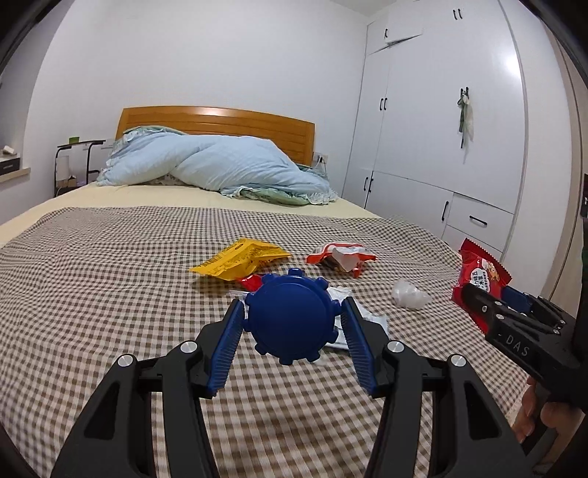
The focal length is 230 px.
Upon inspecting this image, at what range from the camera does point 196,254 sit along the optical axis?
41.4 cm

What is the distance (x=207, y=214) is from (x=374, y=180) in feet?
4.999

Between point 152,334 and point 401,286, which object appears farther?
point 401,286

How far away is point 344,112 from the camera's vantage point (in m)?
1.917

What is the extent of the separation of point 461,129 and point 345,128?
1.299 meters

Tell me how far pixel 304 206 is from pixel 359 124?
1474 mm

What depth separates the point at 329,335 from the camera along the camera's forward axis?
0.109 m

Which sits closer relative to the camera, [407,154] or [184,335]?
[184,335]

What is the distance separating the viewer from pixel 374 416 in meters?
0.160

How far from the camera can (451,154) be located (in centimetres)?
101.7

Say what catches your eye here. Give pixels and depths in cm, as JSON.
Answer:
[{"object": "orange-red wrapper", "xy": [341, 257], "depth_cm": 42.5}, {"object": "round blue lid", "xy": [291, 318], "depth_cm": 10.9}, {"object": "checked cloth", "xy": [110, 276], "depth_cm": 28.1}, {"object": "yellow wrapper", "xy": [239, 259], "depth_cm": 34.4}]

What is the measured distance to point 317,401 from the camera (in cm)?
17.6

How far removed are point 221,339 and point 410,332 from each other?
12.36 inches

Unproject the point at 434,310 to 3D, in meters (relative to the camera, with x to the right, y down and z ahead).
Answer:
(0.278, 0.123, 0.360)

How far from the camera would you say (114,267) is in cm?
30.3

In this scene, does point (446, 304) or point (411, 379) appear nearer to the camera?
point (411, 379)

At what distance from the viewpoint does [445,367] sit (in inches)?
2.38

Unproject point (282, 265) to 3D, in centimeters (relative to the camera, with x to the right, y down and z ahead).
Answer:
(-1.5, 3.4, 43.3)
